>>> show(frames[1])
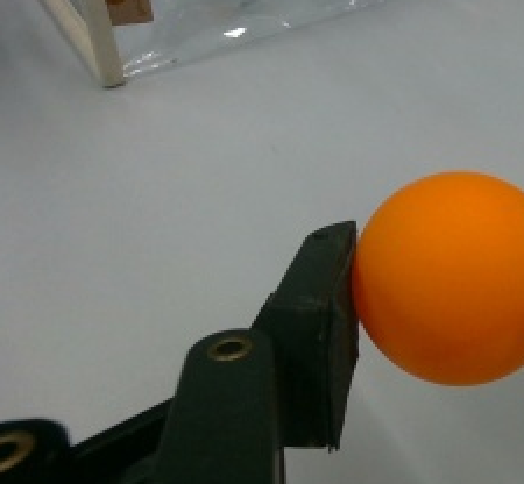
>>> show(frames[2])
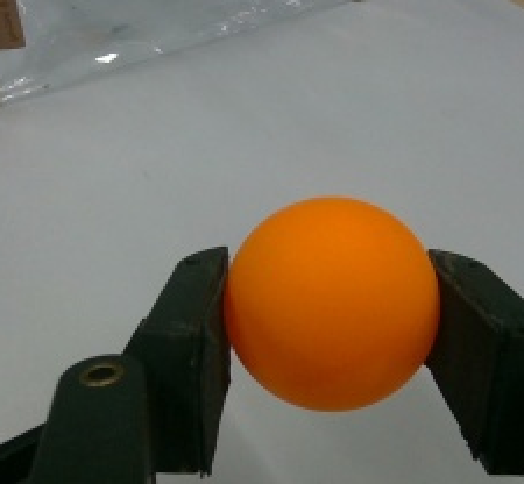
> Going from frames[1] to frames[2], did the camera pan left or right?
right
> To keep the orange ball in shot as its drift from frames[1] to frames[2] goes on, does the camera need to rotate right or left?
left
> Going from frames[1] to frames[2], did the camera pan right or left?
right
